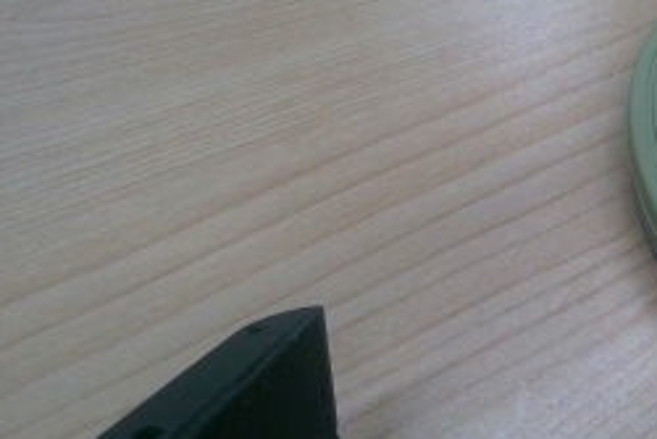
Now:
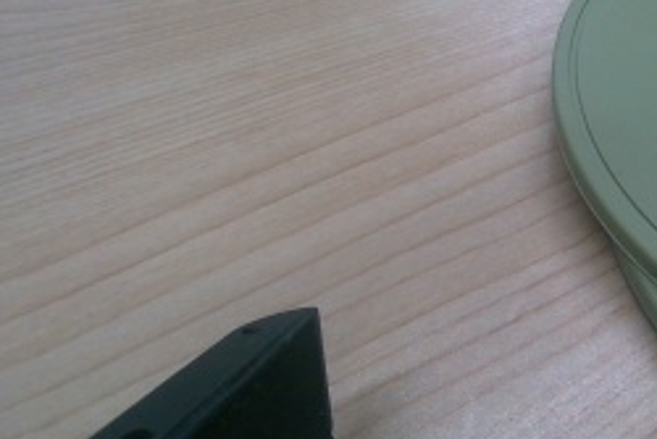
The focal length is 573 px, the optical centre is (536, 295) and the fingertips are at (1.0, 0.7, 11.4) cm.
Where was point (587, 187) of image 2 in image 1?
[642, 187]
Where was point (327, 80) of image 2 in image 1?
[366, 83]
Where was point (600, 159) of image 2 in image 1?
out of view
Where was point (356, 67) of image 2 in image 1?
[392, 70]
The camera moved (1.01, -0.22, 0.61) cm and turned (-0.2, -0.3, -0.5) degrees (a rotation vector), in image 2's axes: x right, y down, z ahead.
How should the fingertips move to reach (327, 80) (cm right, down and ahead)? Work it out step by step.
Same point in image 1: (366, 83)
Lens distortion: small
Without the rotation = (366, 83) rotated by (0.2, 0.3, 0.5) degrees = (371, 80)
Parallax in x = 371 − 327 = 44 px
Pixels from centre = 371 − 536 = -165 px
Depth = (focal length × move right − pixels from centre × move ahead) ÷ parallax = (573 × 1.01 − (-165) × 0.61) ÷ 44 = (578.73 − (-100.65)) ÷ 44 = 679.38 ÷ 44 = 15.4 cm
Right of the camera = (x − centre x) × depth ÷ focal length = (327 − 536) × 15.4 ÷ 573 = -5.6 cm
Down from the camera = (y − centre y) × depth ÷ focal length = (80 − 295) × 15.4 ÷ 573 = -5.8 cm
From the fingertips = (right, down, depth) − fingertips = (-5.6, -5.8, 15.4) − (1.0, 0.7, 11.4) = (-6.6, -6.5, 4.0) cm
Would the fingertips close on that exact spot? no
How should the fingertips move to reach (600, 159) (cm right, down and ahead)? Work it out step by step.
Same point in image 1: out of view, so can't triangulate
Estimated depth ≈ 12.3 cm
Right of the camera = (x − centre x) × depth ÷ focal length = (600 − 536) × 12.3 ÷ 573 = 1.4 cm
Down from the camera = (y − centre y) × depth ÷ focal length = (159 − 295) × 12.3 ÷ 573 = -2.9 cm
From the fingertips = (right, down, depth) − fingertips = (1.4, -2.9, 12.3) − (1.0, 0.7, 11.4) = (0.4, -3.6, 0.9) cm
Would the fingertips close on that exact spot? no
